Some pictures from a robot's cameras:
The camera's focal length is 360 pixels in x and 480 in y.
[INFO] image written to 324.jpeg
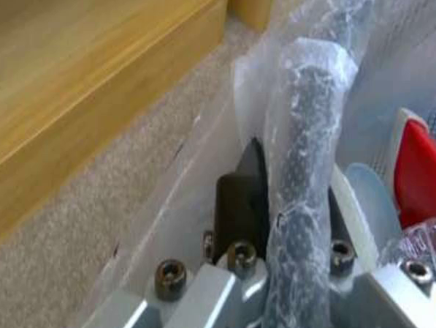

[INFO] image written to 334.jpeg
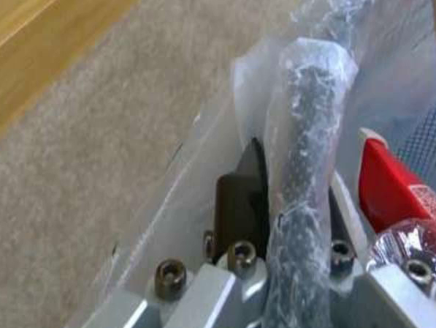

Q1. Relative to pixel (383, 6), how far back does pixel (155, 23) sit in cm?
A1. Around 45.1 centimetres

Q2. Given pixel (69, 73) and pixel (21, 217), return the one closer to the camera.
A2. Pixel (21, 217)

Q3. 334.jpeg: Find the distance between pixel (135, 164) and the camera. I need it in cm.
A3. Around 47.0 centimetres

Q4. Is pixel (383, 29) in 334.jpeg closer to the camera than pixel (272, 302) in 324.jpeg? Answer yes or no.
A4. No

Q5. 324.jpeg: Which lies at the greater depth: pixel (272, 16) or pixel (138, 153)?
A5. Pixel (272, 16)

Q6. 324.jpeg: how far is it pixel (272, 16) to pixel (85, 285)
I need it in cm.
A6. Around 57.3 centimetres

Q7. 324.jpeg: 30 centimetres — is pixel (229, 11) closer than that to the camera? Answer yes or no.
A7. No

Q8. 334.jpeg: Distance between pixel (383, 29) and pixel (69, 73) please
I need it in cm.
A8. Around 46.6 centimetres

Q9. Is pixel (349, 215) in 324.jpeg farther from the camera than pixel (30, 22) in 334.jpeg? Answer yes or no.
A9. No

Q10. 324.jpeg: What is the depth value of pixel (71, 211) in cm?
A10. Around 47.8 centimetres

